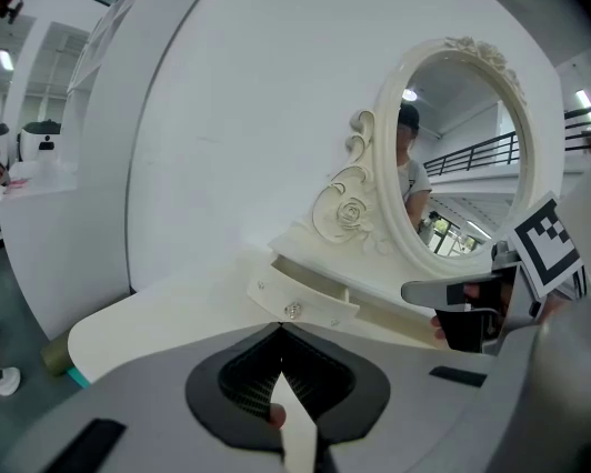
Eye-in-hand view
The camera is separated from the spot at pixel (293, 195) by 42.1 centimeters.
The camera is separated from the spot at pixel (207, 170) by 46.0 centimeters.
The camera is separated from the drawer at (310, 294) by 22.9 centimeters.
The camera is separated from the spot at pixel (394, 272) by 37.6 centimeters.
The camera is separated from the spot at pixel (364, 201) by 35.8 centimeters.
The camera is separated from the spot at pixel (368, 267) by 38.4 centimeters.
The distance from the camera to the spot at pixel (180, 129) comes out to 45.0 centimeters.
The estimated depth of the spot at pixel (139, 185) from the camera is 54.1 centimeters.
